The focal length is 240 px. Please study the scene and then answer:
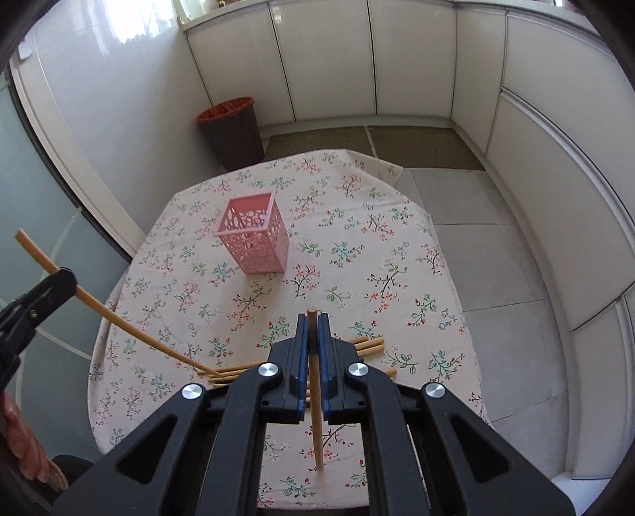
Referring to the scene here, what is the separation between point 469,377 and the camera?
9.22 inches

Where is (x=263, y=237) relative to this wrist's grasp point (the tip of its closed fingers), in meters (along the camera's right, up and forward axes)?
(-0.064, 0.068, 0.175)

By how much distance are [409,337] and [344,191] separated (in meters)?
0.295

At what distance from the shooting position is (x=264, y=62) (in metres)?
0.805

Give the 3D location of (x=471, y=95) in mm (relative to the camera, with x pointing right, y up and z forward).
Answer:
(672, 710, 692)

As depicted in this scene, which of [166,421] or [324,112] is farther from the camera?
[324,112]

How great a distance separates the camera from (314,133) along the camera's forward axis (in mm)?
1123

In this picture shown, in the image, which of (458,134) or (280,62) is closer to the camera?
(280,62)

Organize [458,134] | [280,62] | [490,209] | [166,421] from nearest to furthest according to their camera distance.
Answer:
1. [166,421]
2. [490,209]
3. [280,62]
4. [458,134]

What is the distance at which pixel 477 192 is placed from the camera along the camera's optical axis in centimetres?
75.2

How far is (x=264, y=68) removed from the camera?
83.3 cm

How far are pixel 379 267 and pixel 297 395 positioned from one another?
0.976 feet

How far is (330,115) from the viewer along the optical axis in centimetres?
105.2

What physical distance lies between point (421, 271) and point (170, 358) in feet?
1.322

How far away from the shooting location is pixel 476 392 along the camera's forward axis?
0.729ft

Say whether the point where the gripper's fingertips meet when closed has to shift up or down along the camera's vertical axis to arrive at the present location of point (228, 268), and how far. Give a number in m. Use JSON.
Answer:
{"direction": "up", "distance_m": 0.025}

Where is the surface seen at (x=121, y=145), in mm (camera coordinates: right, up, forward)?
(-570, 348, 495)

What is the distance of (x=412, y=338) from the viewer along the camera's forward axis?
0.282 metres

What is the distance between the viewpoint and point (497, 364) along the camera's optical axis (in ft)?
1.430

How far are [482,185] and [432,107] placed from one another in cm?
50.0

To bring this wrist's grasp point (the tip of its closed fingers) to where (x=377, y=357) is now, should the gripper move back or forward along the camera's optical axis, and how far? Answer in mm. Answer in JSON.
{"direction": "forward", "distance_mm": 148}

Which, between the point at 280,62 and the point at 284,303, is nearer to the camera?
the point at 284,303

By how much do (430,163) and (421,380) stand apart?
0.905m

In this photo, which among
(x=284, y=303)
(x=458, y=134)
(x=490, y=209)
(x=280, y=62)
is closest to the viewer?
(x=284, y=303)

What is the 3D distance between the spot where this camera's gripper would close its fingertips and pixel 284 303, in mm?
217

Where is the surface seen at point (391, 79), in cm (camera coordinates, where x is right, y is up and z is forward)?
(36.0, 83.7, 84.5)

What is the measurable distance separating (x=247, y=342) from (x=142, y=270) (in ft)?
1.021
